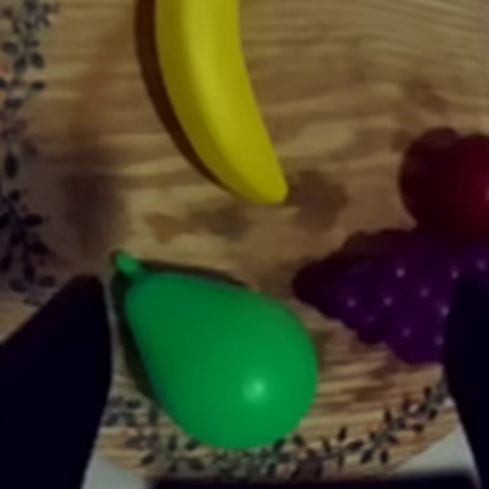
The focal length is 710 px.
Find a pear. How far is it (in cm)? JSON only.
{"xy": [215, 359], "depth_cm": 25.9}
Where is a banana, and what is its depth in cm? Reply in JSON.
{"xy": [206, 37], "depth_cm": 26.8}
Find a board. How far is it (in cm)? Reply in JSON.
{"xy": [22, 92], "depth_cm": 27.2}
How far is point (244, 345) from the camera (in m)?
0.261
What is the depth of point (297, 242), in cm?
33.0
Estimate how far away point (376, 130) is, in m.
0.343
